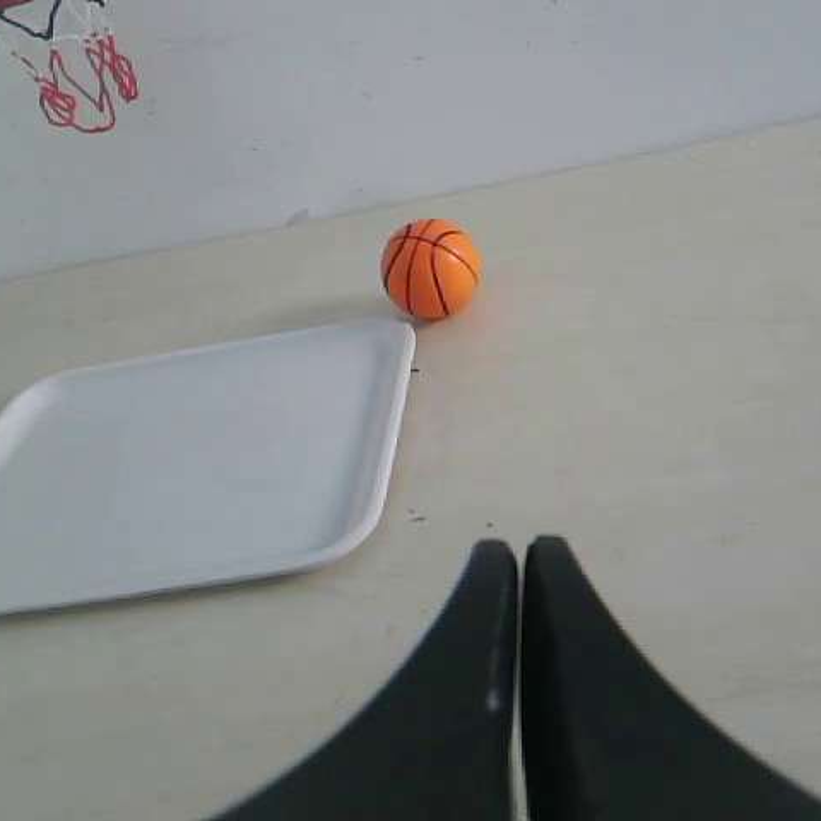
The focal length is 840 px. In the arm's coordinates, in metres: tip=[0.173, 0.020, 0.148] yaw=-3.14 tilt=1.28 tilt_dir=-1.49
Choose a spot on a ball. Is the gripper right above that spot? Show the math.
Ball: pixel (433, 267)
Where the gripper would land: below the picture
Offset right in the picture: about -0.086 m
Offset up in the picture: about 0.358 m
Picture right, in the arm's axes = (cos(yaw), sin(yaw)) = (cos(-3.14), sin(-3.14)) = (-1.000, -0.002)
Picture up, in the arm's axes = (-sin(yaw), cos(yaw)) = (0.002, -1.000)
Move = offset right * picture right + offset up * picture up = -0.086 * (-1.000, -0.002) + 0.358 * (0.002, -1.000) = (0.087, -0.358) m
Goal = tip + move = (0.173, 0.020) + (0.087, -0.358) = (0.260, -0.338) m
Distance to move = sqrt(0.087^2 + (-0.358)^2) = 0.368 m
Lined up (within 0.02 m)? 0.368 >= 0.02, so no
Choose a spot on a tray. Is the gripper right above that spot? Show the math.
Tray: pixel (82, 567)
Where the gripper would land: below the picture
Offset right in the picture: about -0.254 m
Offset up in the picture: about 0.189 m
Picture right, in the arm's axes = (cos(yaw), sin(yaw)) = (cos(-3.14), sin(-3.14)) = (-1.000, -0.002)
Picture up, in the arm's axes = (-sin(yaw), cos(yaw)) = (0.002, -1.000)
Move = offset right * picture right + offset up * picture up = -0.254 * (-1.000, -0.002) + 0.189 * (0.002, -1.000) = (0.254, -0.188) m
Goal = tip + move = (0.173, 0.020) + (0.254, -0.188) = (0.427, -0.168) m
Distance to move = sqrt(0.254^2 + (-0.188)^2) = 0.316 m
Lined up (within 0.02 m)? 0.316 >= 0.02, so no
